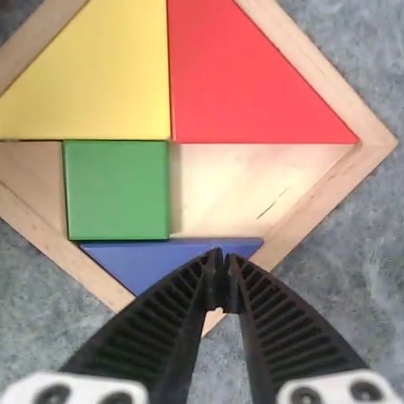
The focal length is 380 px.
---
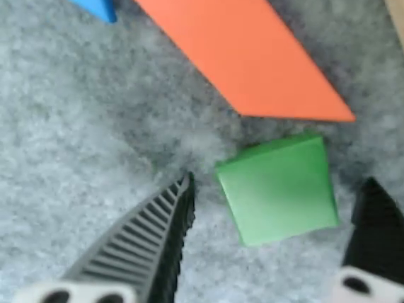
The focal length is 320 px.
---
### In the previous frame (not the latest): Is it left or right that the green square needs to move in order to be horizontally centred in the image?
right

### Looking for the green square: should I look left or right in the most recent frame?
right

